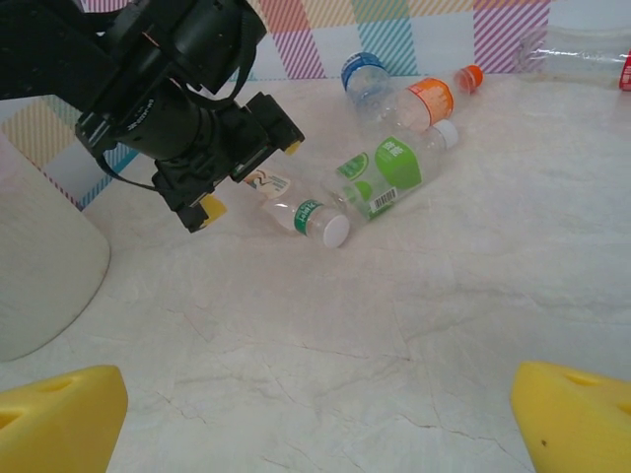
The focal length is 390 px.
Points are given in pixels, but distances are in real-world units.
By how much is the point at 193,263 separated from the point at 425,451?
340 millimetres

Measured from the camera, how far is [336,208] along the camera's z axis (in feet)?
1.357

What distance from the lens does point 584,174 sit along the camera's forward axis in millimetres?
382

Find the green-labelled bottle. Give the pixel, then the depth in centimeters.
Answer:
[389,171], 40.6 centimeters

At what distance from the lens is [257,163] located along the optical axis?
1.156 feet

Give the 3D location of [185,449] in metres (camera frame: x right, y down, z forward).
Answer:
(-0.112, 0.190, 0.344)

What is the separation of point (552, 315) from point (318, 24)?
554mm

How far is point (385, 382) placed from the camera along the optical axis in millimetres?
322

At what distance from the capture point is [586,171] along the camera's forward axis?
0.383m

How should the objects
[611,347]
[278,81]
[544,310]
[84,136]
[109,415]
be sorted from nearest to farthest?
[109,415] → [84,136] → [611,347] → [544,310] → [278,81]

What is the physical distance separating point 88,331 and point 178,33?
39.9 centimetres

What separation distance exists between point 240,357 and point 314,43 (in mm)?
538

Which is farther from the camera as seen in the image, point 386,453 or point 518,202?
point 518,202

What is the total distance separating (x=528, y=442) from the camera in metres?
0.087

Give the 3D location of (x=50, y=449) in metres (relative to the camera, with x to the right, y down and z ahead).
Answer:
(-0.047, 0.038, 0.069)

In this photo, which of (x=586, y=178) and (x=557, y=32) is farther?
(x=557, y=32)

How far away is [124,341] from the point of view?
1.481 ft

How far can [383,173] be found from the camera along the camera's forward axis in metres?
0.405
